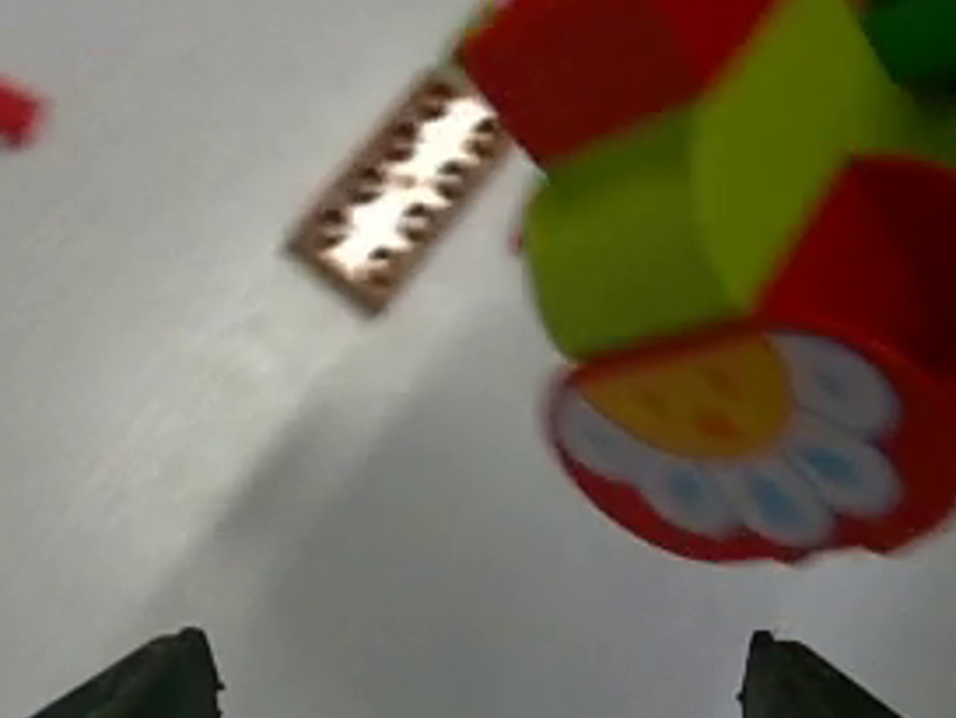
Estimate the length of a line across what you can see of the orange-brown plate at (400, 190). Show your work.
Real size: about 3.1 cm
Edge pixels: (363, 146), (454, 222)
Size in the image = sqrt((454 - 363)^2 + (222 - 146)^2) = 119 px
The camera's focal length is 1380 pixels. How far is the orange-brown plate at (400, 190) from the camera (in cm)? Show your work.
Depth = focal length * real size / size in the image = 1380 * 3.1 / 119 = 35.9 cm
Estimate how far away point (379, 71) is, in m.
0.37
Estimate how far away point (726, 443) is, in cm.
17.1
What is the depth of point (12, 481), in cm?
32.7
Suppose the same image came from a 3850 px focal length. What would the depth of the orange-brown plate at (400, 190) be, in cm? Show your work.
Depth = focal length * real size / size in the image = 3850 * 3.1 / 119 = 100.3 cm
